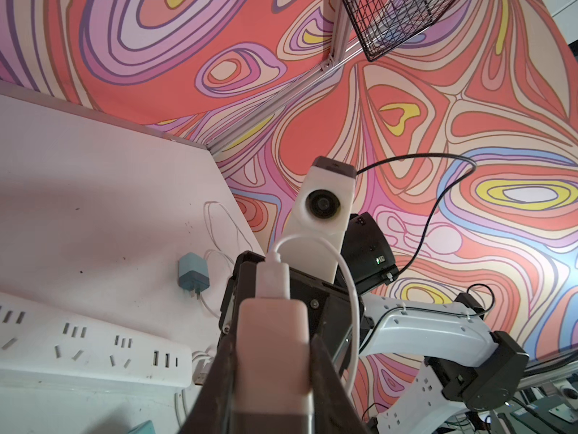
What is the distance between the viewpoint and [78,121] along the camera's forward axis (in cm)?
29.3

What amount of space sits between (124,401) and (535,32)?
1.07 m

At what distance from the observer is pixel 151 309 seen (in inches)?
10.63

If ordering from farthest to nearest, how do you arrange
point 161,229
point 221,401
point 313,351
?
1. point 161,229
2. point 313,351
3. point 221,401

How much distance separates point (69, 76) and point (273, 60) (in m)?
0.41

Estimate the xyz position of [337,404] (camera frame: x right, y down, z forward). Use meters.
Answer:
(0.012, 0.046, 0.065)

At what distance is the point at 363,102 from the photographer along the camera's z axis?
728mm

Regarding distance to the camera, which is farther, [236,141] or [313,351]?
[236,141]

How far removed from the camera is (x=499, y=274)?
0.74 metres

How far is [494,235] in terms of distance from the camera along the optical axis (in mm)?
731

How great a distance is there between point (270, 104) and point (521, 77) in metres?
0.66

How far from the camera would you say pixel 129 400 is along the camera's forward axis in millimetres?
206

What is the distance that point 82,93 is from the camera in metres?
0.32

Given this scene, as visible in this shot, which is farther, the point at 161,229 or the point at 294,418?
the point at 161,229

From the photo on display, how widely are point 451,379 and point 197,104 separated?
2.171 feet

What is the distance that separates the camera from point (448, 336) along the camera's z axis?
0.35 metres

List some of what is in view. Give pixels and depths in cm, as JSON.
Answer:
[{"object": "pink charger block", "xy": [272, 356], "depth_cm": 8.3}]

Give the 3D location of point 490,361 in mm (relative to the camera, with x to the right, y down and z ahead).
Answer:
(269, 182, 354)
